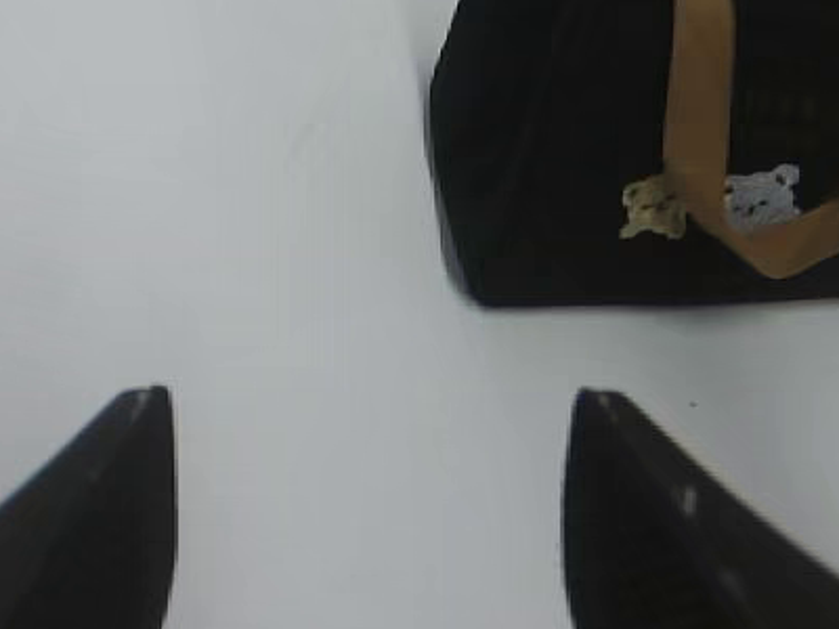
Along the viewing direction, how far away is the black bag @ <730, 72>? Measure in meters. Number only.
0.367

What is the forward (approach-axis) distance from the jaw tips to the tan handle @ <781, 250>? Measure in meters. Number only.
0.279

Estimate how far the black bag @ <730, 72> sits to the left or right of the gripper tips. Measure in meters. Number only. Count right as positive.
0.129

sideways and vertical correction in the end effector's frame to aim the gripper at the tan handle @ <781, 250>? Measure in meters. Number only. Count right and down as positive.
[0.166, 0.093]

